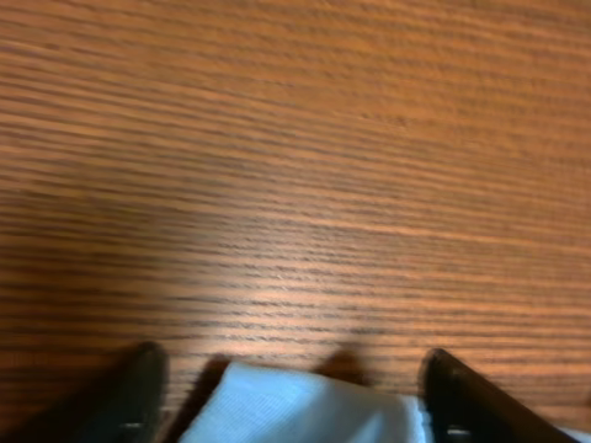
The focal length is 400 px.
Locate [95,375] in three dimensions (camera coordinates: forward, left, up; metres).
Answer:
(0.097, 0.049, -0.038)

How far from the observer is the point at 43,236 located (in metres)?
0.101

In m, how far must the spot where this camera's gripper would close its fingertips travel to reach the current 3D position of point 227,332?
0.023

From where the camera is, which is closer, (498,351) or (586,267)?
(498,351)

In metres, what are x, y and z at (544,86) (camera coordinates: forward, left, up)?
(0.171, -0.107, 0.058)

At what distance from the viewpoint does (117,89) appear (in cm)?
11.5

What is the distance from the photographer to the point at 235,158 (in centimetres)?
12.1

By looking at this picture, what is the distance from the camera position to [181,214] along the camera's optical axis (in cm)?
11.2

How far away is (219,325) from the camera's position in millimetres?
109

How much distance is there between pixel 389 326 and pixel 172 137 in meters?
0.087

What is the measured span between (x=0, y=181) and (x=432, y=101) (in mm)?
140

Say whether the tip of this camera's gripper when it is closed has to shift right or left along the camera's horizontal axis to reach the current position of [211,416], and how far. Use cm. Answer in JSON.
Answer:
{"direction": "left", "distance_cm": 2.1}

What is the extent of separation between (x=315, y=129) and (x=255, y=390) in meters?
0.081

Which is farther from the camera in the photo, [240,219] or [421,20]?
[421,20]

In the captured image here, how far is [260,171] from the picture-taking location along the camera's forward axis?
12.2 cm

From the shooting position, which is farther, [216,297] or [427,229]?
[427,229]

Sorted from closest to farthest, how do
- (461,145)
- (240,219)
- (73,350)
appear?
(73,350) < (240,219) < (461,145)

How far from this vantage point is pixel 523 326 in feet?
0.455

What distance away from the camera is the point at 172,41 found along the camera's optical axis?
0.123 metres

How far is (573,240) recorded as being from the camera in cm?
15.5

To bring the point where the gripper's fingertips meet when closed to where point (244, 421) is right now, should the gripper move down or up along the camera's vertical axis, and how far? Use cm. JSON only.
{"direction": "down", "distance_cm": 1.7}

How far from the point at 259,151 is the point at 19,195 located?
0.213ft

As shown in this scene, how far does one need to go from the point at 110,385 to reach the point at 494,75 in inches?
6.76

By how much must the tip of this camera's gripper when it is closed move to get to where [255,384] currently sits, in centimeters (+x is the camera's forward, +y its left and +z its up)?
(1.0, 1.0, -0.9)

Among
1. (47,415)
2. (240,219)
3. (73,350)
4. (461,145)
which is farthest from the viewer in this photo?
(461,145)

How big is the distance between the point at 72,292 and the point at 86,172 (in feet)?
0.104

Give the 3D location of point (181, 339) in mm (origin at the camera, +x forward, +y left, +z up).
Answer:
(105, 30, -31)
